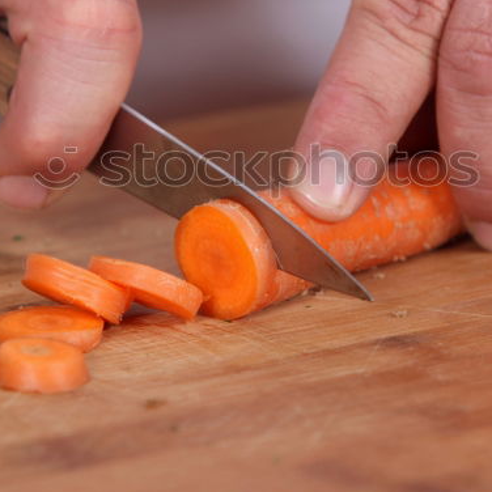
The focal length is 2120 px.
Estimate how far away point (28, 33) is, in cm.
46.3
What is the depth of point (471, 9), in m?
0.47
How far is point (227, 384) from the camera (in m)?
0.42
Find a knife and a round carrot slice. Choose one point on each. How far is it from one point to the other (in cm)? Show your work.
Knife: at (182, 166), depth ≈ 47.6 cm
Round carrot slice: at (225, 258), depth ≈ 45.8 cm
Gap across the image ≈ 2.2 cm
Depth gap = 47.6 - 45.8 = 1.8 cm
Distance = √(gap across the image² + depth gap²) = √(2.2² + 1.8²) = 2.8 cm
